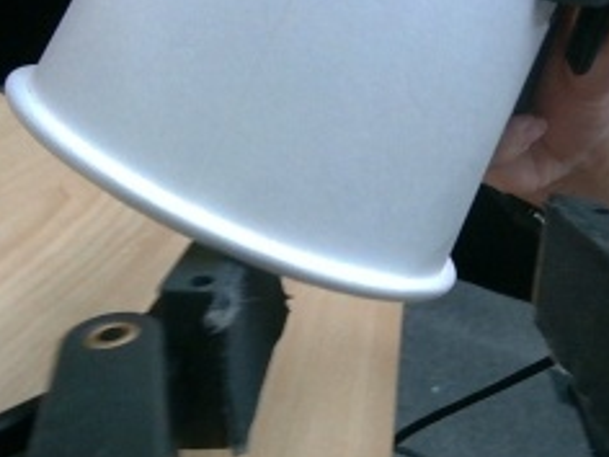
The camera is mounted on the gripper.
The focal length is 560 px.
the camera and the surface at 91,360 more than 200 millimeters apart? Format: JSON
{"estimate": false}

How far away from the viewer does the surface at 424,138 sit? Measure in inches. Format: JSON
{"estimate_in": 3.9}

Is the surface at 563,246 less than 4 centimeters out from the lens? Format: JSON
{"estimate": false}

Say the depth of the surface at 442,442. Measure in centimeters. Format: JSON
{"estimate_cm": 131.6}

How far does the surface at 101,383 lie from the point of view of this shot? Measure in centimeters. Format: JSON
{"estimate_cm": 6.5}

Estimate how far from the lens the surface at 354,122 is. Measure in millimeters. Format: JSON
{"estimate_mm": 94}

